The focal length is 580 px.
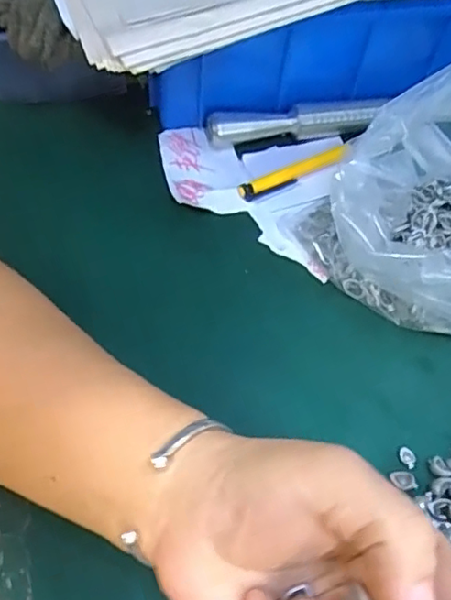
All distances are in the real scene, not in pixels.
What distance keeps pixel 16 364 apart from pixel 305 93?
0.277 meters

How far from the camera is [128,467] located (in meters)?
0.198

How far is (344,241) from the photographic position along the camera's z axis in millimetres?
313

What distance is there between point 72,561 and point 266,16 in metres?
0.289

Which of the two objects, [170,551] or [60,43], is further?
[60,43]

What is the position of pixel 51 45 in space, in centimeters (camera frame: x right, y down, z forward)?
(-9.9, -14.3, 35.0)

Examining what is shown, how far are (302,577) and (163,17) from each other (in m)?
0.272

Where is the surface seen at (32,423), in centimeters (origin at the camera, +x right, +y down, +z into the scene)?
(-7.3, 4.8, 21.5)

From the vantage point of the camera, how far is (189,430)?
20.2 centimetres

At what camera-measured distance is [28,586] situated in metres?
0.255

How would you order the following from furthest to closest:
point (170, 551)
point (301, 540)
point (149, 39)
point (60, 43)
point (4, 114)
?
point (4, 114)
point (60, 43)
point (149, 39)
point (170, 551)
point (301, 540)

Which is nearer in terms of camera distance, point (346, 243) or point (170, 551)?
point (170, 551)

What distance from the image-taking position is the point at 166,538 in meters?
0.189

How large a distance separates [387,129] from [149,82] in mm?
153

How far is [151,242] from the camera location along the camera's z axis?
0.410 meters

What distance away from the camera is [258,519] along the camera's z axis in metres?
0.166

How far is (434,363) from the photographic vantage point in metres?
0.330

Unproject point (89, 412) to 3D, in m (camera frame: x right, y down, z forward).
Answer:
(-0.051, 0.043, 0.214)

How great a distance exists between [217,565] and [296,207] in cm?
25.6

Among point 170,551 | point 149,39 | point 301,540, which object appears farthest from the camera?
point 149,39

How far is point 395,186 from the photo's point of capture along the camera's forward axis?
0.339m

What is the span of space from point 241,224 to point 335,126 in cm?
10.2

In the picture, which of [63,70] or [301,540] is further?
[63,70]
